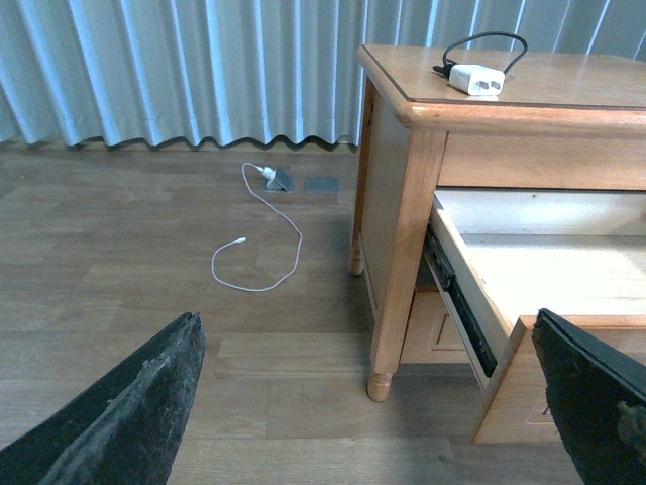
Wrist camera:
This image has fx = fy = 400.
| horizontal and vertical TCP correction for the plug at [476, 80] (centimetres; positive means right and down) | 14.8, -1.4 |
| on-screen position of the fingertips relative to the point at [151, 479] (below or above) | above |
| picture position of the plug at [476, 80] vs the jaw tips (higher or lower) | higher |
